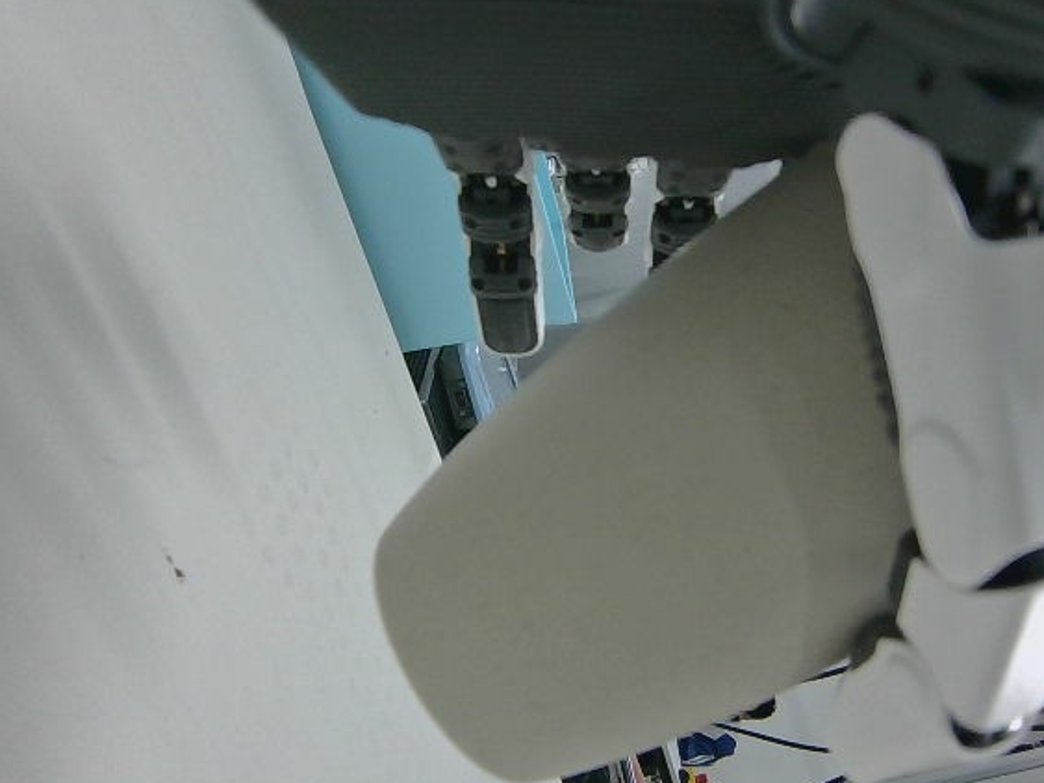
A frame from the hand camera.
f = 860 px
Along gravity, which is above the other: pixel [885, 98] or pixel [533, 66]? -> Pixel [885, 98].
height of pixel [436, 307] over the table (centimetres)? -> Around 2.8 cm.
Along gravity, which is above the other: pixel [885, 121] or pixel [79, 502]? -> Pixel [885, 121].
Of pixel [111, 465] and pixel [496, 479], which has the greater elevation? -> Pixel [496, 479].
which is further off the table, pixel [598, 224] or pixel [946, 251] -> Pixel [946, 251].
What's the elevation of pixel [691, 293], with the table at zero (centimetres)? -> Around 16.6 cm.
